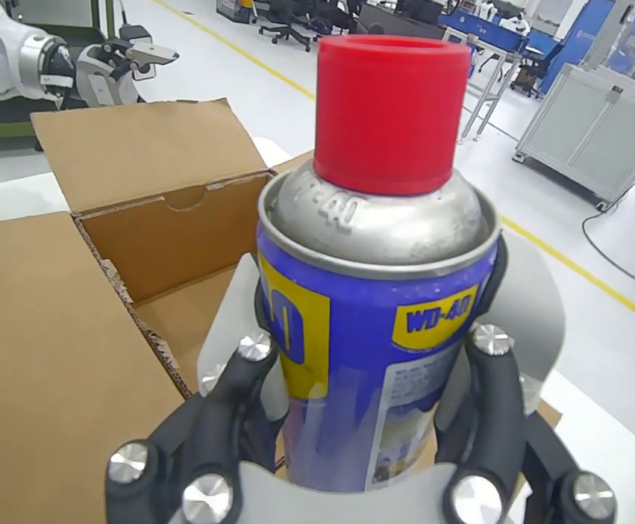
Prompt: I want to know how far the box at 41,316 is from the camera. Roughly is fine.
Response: approx. 0.3 m

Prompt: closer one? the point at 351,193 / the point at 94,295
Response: the point at 351,193

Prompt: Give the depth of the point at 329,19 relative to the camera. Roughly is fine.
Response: approx. 4.4 m

